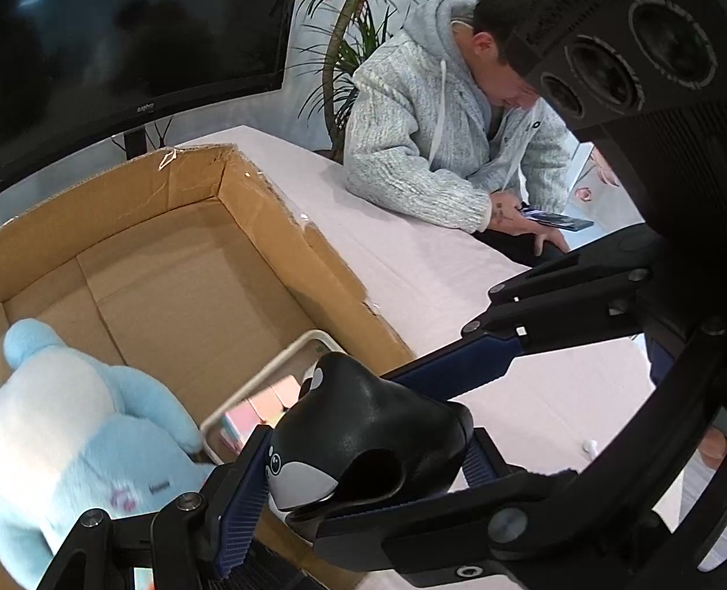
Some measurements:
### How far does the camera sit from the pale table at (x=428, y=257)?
53.2 cm

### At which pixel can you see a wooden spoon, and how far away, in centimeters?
no wooden spoon in this image

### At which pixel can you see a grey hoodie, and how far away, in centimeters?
(x=428, y=141), 63.0 cm

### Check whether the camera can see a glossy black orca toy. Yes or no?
yes

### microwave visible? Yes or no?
no

